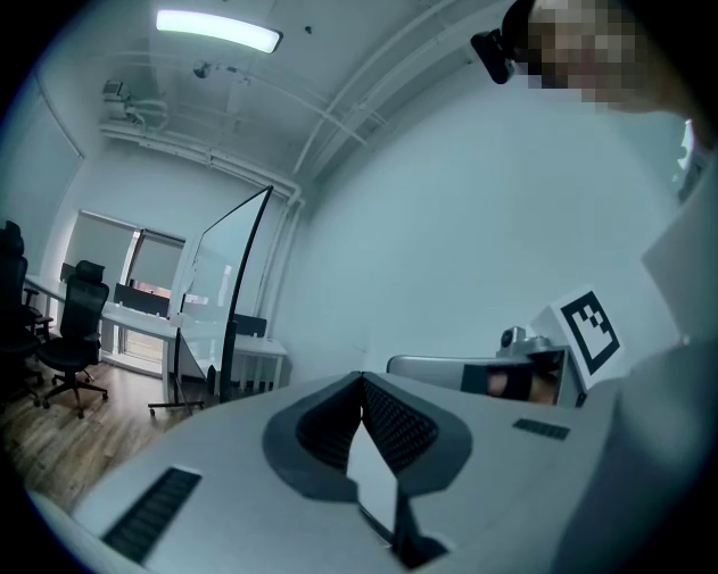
Between the spot at pixel (443, 349) and the whiteboard at (227, 285), what's the distance? No need to be exact. -> ~0.9 metres
How far is the whiteboard at (227, 285) from where the picture was taken? No need to be exact. -> ~0.6 metres
What's the distance from my viewpoint to the spot at pixel (221, 181)? No need to be exact. -> ~1.8 metres
Report the depth value at the spot at pixel (312, 189). No need to be exact. -> ~2.6 metres
Tell me the distance between the camera and the spot at pixel (249, 209). No need to be exact. -> ~0.6 metres
